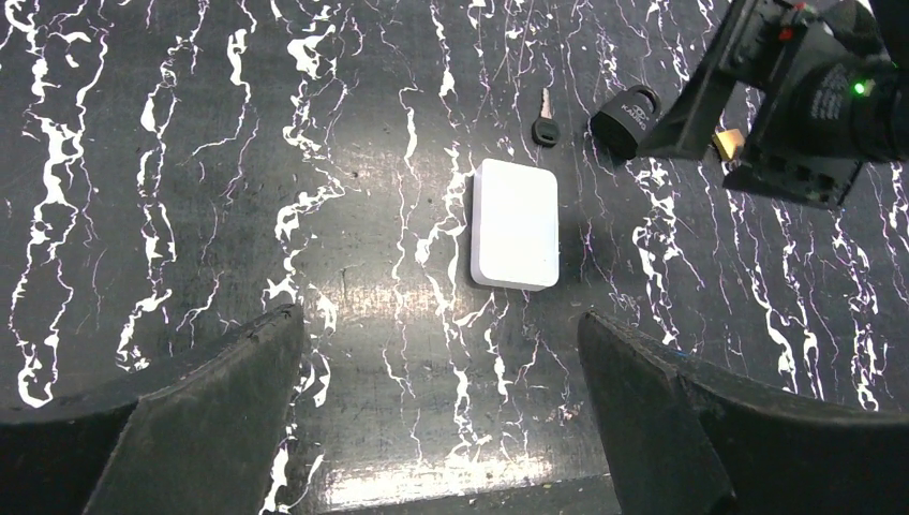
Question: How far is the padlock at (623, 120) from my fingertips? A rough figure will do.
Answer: Around 37 centimetres.

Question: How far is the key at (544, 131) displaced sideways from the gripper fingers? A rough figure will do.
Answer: Right 9 centimetres.

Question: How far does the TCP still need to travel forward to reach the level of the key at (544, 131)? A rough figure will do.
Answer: Around 29 centimetres.

